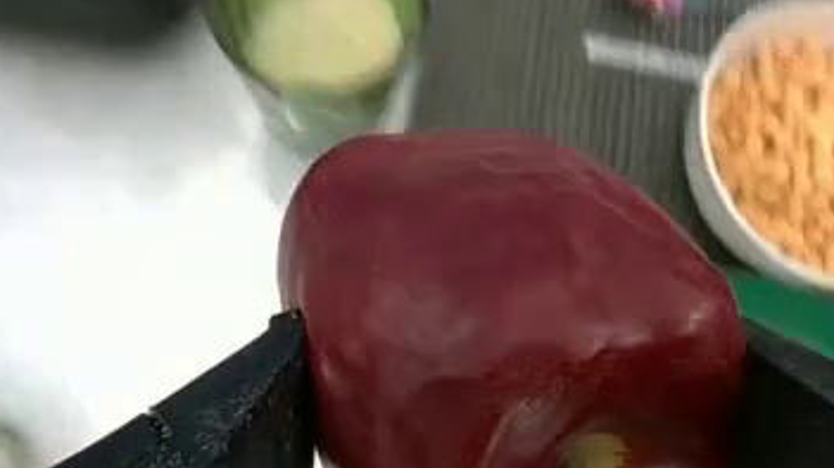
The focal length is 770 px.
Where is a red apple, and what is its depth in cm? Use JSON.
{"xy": [514, 369], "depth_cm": 8.3}
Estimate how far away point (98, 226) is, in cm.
39.5
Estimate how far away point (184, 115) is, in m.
0.42
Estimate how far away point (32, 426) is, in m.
0.37
